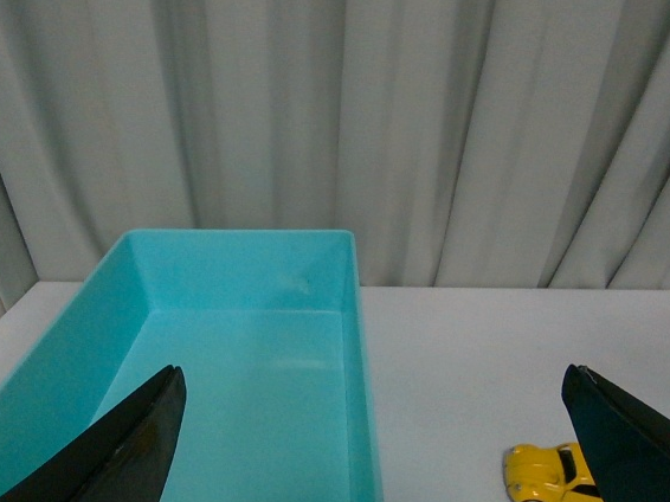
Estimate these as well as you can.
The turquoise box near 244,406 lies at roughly 0.42m from the camera.
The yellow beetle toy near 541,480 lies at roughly 0.33m from the camera.
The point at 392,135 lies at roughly 0.49m from the camera.
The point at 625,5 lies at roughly 0.44m from the camera.
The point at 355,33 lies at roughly 0.44m from the camera.
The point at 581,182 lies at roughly 0.53m from the camera.
